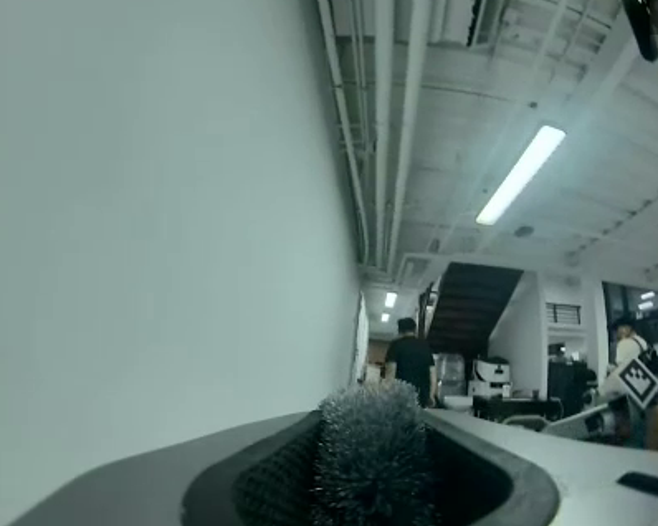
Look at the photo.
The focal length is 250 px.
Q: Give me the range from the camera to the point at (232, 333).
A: Close to 0.69 meters.
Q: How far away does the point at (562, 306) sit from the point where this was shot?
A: Looks like 2.79 meters.
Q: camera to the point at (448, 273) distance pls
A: Depth: 3.24 meters.
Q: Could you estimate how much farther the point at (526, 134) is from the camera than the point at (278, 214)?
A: My estimate is 0.46 meters.
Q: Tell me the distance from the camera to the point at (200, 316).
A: Its depth is about 0.56 meters.
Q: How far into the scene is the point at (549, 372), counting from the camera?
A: 2.33 meters or so.
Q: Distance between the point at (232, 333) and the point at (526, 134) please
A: That's roughly 2.21 meters.
